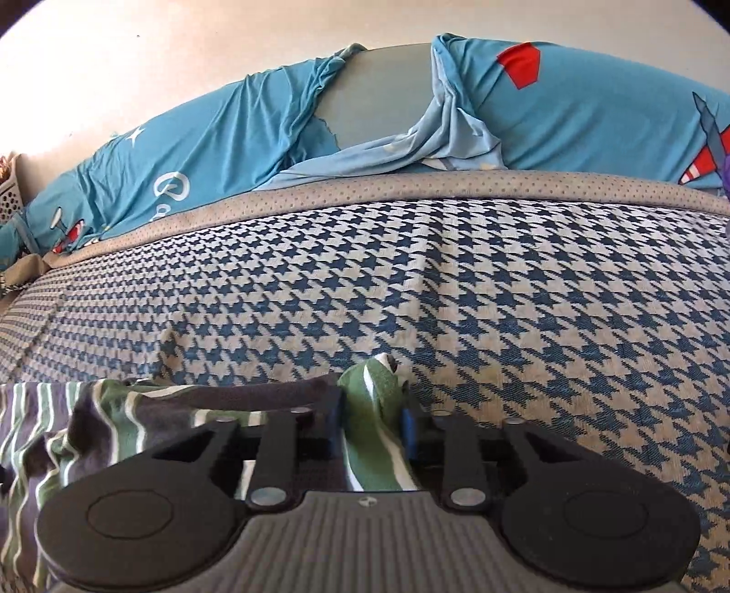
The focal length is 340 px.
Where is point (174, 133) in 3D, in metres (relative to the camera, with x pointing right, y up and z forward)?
(-0.272, 0.258, 0.372)

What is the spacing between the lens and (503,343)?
18.4 cm

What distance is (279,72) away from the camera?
0.33 meters

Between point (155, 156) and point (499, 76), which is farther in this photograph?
point (155, 156)

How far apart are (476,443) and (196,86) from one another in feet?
1.92

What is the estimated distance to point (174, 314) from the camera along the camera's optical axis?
26.4 centimetres

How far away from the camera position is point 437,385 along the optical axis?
0.17 meters

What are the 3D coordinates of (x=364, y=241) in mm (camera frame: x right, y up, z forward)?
(-2, 62, 279)

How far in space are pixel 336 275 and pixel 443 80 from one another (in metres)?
0.24

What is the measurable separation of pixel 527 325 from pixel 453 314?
0.153 ft

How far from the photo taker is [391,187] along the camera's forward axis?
32.5 centimetres

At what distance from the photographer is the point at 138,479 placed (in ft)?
0.17

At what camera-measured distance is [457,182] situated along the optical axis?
0.31m

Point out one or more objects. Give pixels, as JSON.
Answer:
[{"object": "striped garment", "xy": [369, 397]}]

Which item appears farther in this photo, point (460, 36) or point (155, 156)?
point (155, 156)

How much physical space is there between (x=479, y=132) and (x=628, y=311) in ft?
0.74

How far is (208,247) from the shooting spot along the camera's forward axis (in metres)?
0.34

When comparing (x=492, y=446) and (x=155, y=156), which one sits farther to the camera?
(x=155, y=156)
